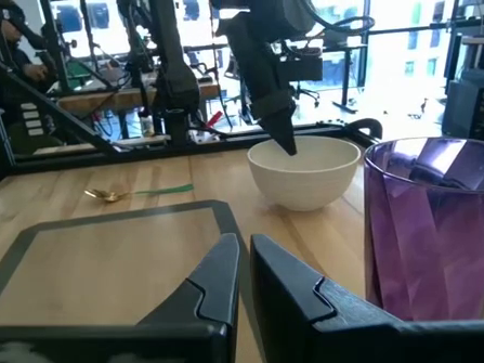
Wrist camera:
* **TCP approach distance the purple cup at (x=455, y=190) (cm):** 5.6
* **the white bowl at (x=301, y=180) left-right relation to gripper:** right
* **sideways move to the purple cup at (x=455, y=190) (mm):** right by 99
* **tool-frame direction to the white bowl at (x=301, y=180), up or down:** down
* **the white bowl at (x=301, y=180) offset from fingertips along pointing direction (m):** 0.321
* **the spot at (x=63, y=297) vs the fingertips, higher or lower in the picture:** lower
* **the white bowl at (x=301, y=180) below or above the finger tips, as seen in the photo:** above
